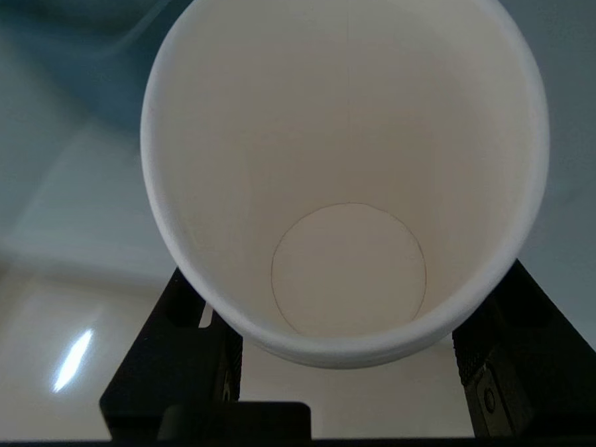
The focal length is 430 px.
Can you measure the cup at pixel (346, 178) to the spot at pixel (392, 150)? No need to be exact.
Answer: 0.02 metres.
is the spot at pixel (12, 410) more distant from the lens than the cup at pixel (346, 178)
Answer: Yes.
Out of the spot at pixel (319, 257) and the spot at pixel (114, 353), which one is the farther away?
Answer: The spot at pixel (114, 353).
